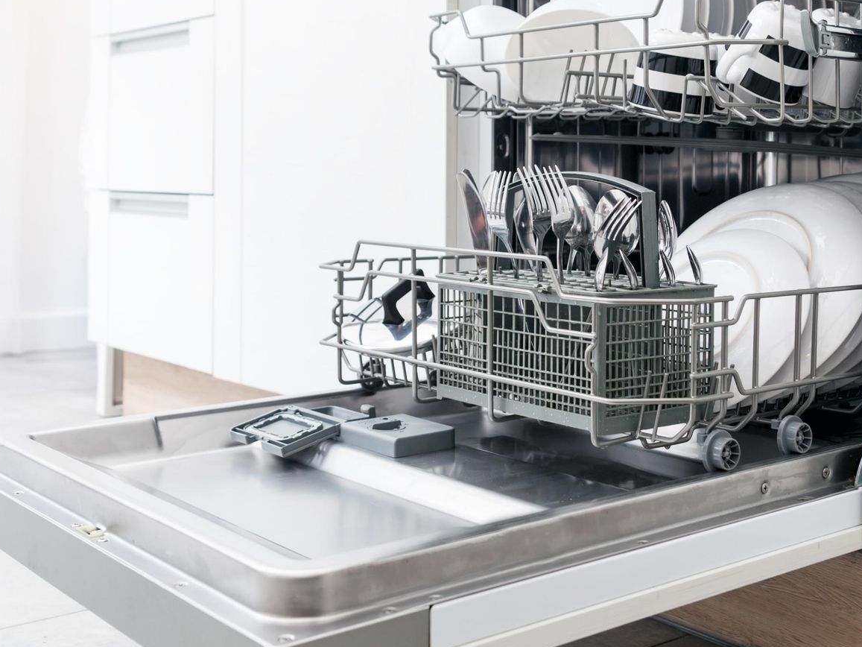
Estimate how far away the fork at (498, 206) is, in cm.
113.0
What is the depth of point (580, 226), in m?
1.05
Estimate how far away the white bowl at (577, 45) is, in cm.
126.2
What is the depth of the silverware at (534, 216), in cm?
107.0
